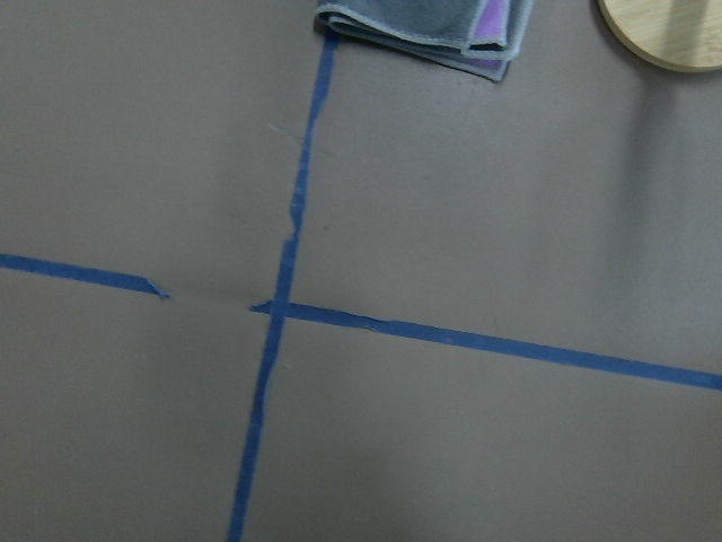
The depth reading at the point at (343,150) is 13.7 inches.
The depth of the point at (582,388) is 13.4 inches.
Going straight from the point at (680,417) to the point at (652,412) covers 0.7 inches.
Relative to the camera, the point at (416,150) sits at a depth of 13.6 inches.
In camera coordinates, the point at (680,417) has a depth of 13.3 inches.
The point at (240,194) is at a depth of 13.7 inches.
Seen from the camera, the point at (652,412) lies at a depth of 13.3 inches.
